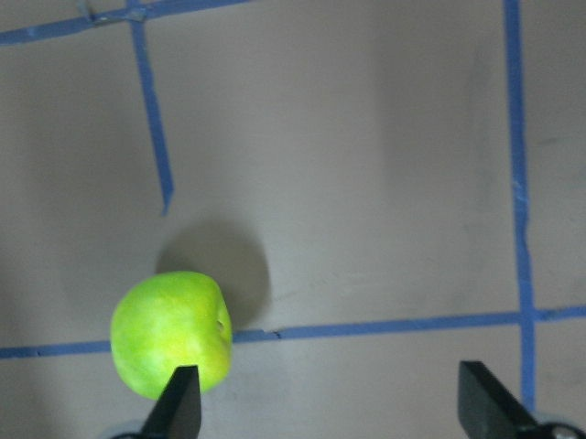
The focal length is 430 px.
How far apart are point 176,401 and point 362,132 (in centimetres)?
21.4

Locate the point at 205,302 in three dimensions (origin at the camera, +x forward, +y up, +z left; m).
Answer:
(0.273, -0.053, 0.057)

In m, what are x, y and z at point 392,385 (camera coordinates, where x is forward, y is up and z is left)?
(0.320, -0.125, -0.073)

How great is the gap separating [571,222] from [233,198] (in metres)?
0.230

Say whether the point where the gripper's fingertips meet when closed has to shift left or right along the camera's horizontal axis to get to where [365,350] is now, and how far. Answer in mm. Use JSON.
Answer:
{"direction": "right", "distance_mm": 41}

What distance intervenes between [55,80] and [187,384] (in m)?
0.266

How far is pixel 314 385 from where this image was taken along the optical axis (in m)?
0.328

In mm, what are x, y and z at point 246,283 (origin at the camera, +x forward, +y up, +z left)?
(317, -48, 36)

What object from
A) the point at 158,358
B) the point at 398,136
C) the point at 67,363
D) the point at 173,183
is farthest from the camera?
the point at 67,363

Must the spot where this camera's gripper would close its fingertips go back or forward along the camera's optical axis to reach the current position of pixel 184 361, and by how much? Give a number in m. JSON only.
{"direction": "forward", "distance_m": 0.103}

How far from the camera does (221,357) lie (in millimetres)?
272

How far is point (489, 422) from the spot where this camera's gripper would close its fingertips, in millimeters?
58

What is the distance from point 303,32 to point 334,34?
20 mm

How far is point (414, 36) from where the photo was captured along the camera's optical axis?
271mm

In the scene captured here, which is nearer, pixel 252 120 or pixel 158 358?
pixel 158 358

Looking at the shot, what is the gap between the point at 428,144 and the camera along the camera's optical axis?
0.283 metres

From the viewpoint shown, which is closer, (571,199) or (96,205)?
(571,199)

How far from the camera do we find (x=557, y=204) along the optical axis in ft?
0.926

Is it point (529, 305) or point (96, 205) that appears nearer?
point (529, 305)

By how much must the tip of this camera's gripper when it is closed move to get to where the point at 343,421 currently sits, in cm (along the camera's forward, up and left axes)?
(17.1, -9.9, -2.6)

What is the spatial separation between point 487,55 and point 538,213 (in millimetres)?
109

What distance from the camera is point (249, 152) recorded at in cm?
29.7

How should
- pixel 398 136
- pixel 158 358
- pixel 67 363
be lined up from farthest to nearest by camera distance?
pixel 67 363 > pixel 398 136 > pixel 158 358

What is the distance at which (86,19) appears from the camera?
0.290 m

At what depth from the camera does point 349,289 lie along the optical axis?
30.9 centimetres

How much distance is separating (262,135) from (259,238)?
7.3 centimetres

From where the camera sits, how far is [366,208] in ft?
0.972
